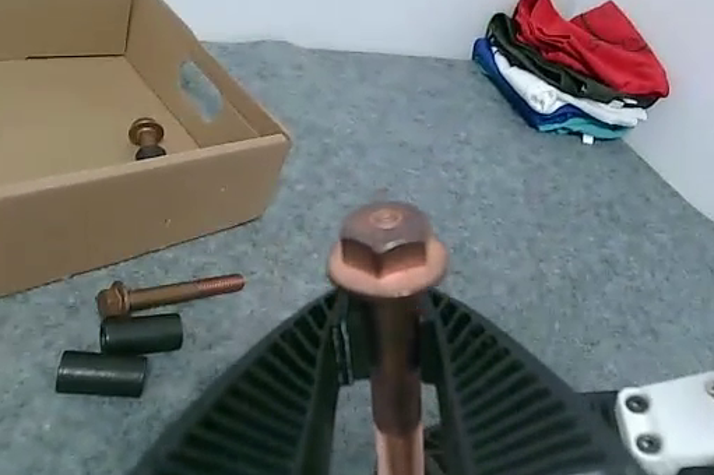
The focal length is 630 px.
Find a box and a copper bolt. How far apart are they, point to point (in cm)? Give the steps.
Box: pixel (84, 50), depth ≈ 44.3 cm
Copper bolt: pixel (115, 301), depth ≈ 30.3 cm
Gap across the image ≈ 17.6 cm
Depth gap = 44.3 − 30.3 = 14.0 cm
Distance = √(gap across the image² + depth gap²) = √(17.6² + 14.0²) = 22.5 cm
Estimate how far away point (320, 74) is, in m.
0.58
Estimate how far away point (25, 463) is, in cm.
25.1
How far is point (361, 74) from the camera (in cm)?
61.3
